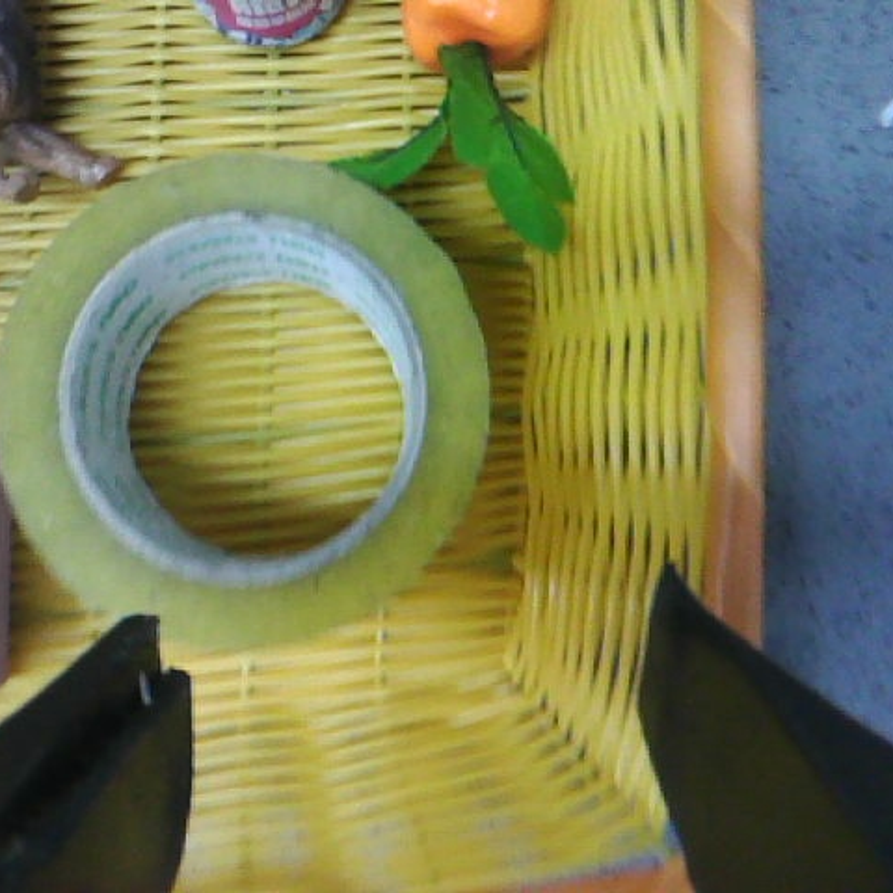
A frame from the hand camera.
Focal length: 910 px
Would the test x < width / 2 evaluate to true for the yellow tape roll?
Yes.

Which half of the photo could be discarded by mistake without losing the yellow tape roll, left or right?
Right.

